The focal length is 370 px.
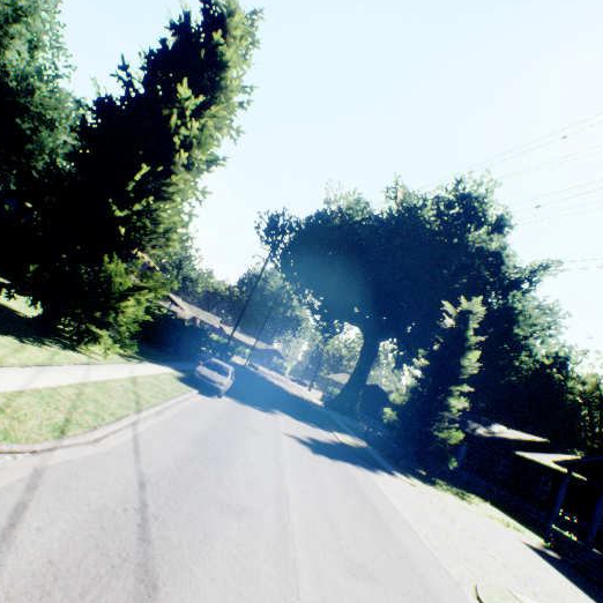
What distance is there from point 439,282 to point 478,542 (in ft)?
111

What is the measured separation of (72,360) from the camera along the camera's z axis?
12.5 m

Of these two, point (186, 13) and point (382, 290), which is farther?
point (382, 290)

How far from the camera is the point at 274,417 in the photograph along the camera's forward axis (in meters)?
21.0

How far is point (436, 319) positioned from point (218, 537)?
4512 centimetres

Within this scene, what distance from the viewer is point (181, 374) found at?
20.2 m

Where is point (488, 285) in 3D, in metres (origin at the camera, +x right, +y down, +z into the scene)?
(29.29, -2.30, 60.22)

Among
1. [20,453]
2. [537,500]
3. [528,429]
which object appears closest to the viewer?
[20,453]

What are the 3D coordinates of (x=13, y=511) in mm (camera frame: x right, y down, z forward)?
(-3462, 2521, 4140)

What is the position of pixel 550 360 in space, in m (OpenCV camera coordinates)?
(37.52, 9.16, 57.70)

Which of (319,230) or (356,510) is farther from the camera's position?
(319,230)

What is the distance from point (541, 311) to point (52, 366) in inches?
2018

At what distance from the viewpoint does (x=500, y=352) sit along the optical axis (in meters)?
53.1

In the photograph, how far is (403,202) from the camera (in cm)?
5527

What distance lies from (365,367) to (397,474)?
3589 cm

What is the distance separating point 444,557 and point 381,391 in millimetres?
54550

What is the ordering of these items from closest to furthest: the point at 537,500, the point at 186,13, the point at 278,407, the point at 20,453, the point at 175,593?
the point at 175,593 < the point at 20,453 < the point at 186,13 < the point at 278,407 < the point at 537,500

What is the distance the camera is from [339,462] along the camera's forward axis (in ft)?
54.1

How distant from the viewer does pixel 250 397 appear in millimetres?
24707

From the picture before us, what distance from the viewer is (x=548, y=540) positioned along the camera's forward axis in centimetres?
2117

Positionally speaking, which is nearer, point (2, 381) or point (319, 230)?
point (2, 381)

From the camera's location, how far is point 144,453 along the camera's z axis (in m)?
7.67

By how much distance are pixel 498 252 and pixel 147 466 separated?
56874 millimetres
